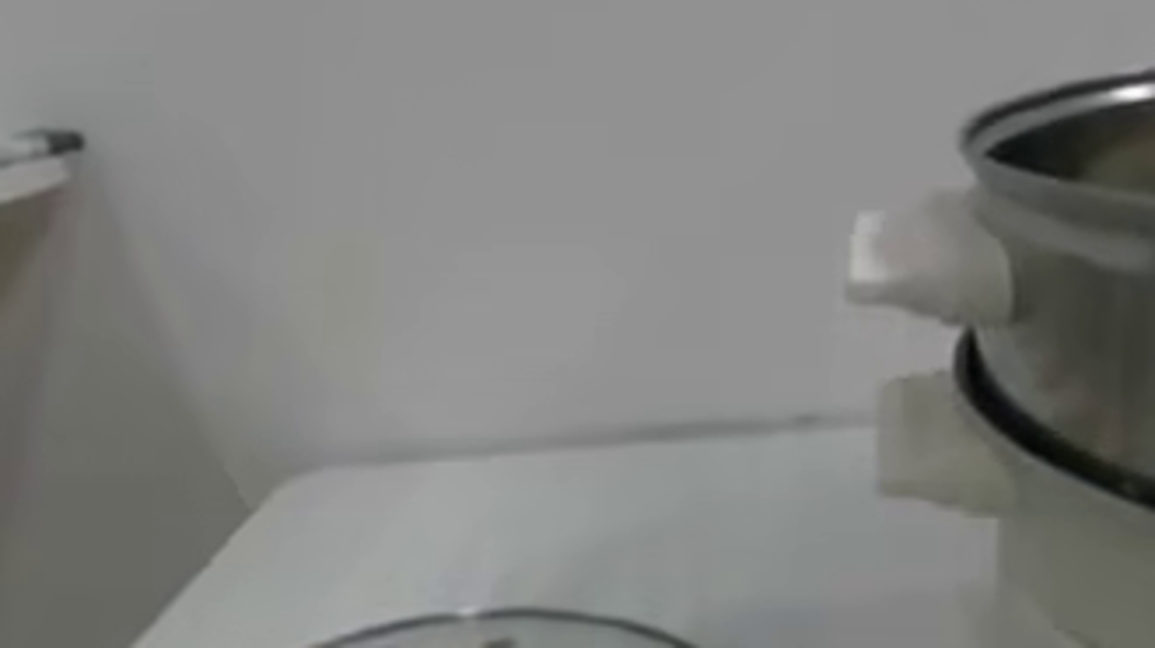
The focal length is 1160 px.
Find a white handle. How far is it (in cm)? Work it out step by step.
Pixel: (925, 257)
Endpoints: (848, 259), (1006, 259)
Size in the image = 1006 - 848 = 158 px
True size ≈ 4.6 cm
Distance from the camera = focal length * true size / size in the image = 1160 * 4.6 / 158 = 33.8 cm
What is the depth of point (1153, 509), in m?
0.270
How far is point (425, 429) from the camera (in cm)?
73.5
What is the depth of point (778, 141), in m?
0.656
